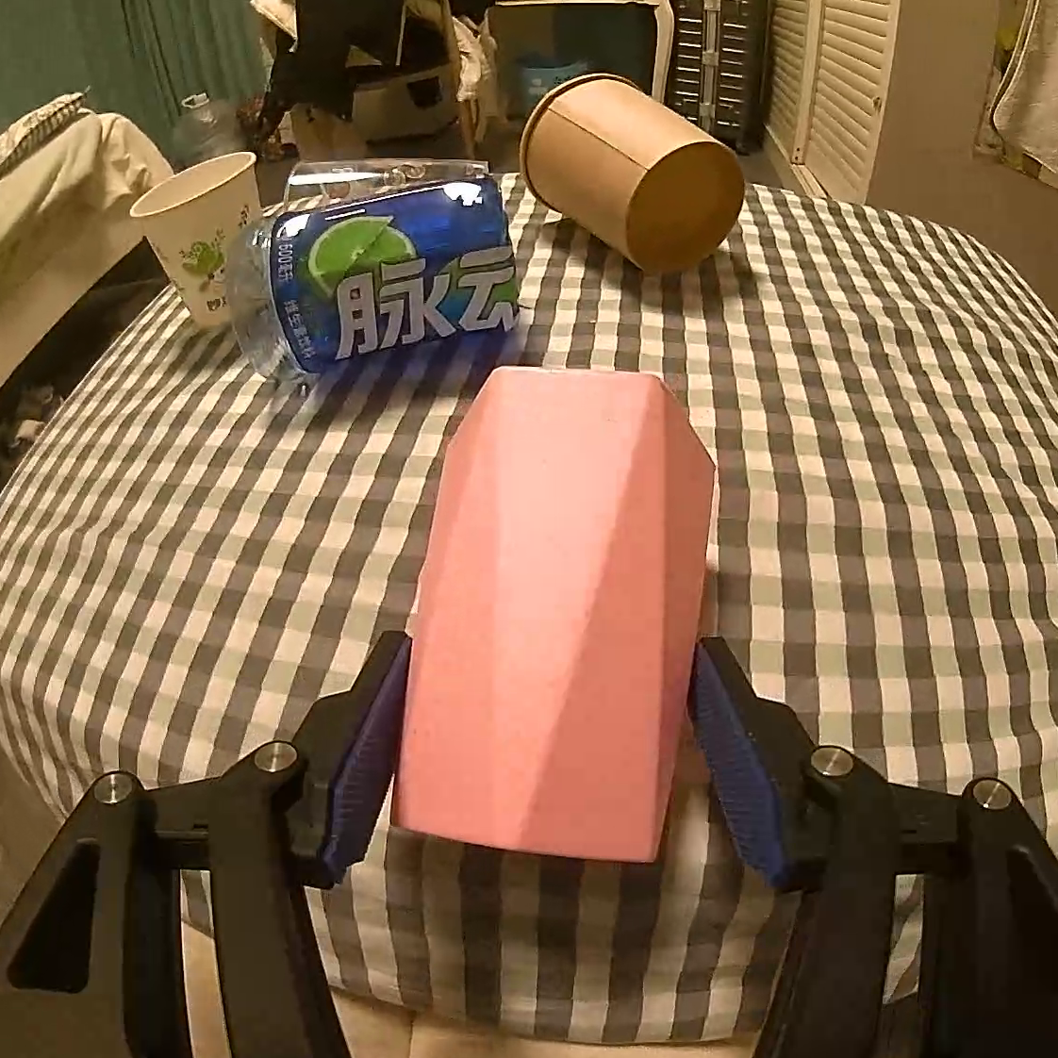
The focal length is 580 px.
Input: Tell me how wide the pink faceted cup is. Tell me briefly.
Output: Around 5.3 centimetres, I'd say.
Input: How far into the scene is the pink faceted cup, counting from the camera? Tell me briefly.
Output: Somewhere near 9.6 centimetres.
